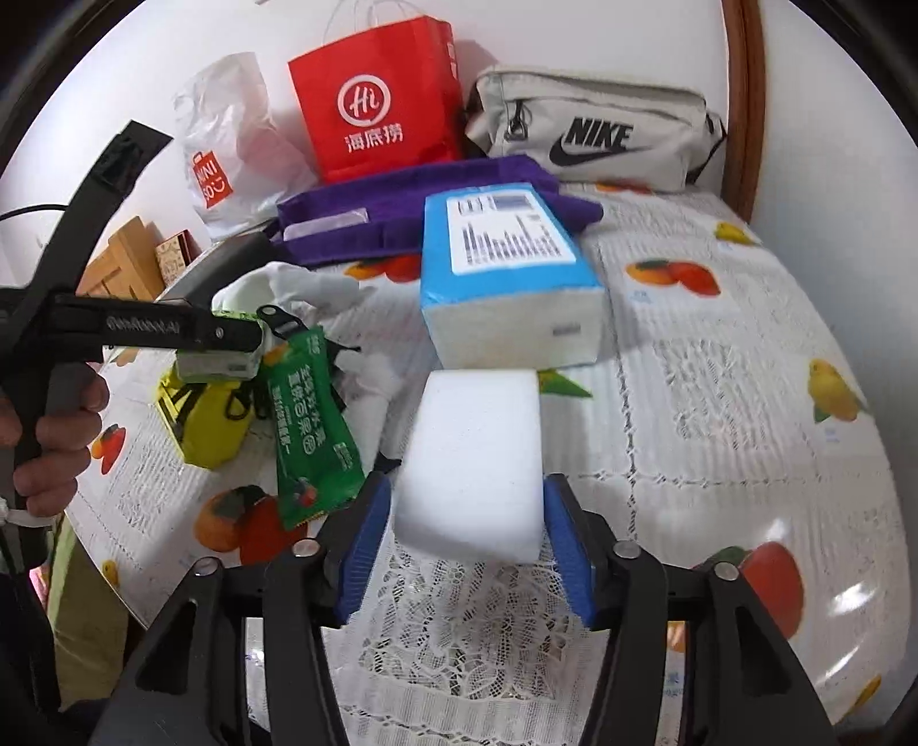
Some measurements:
If I poke the left side of the green sachet at pixel [310, 425], as seen in the image, does it move closer to the white sponge block at pixel [471, 459]?
Answer: Yes
Suppose the gripper picks items starting from the bottom of the frame and working up. Which of the white sponge block at pixel [471, 459] or the blue tissue packet at pixel [505, 270] does it pick second?
Answer: The blue tissue packet
Copying the photo's arrangement of the white sponge block at pixel [471, 459] and the green sachet at pixel [310, 425] onto a shelf, which side would the green sachet at pixel [310, 425] occupy, left or right?
Answer: Left
